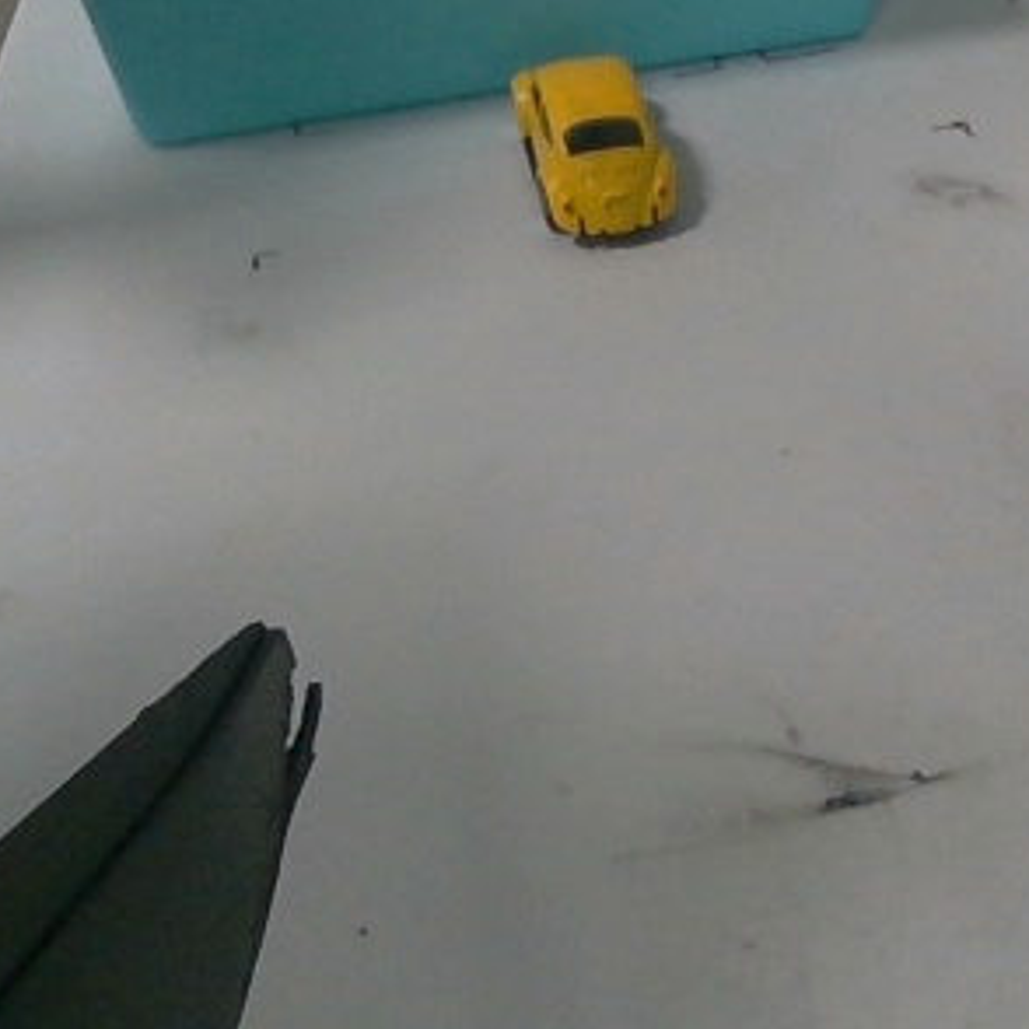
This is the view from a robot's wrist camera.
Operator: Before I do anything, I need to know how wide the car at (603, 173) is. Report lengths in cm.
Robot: 4.7 centimetres
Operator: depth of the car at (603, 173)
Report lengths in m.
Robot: 0.477 metres from the camera.
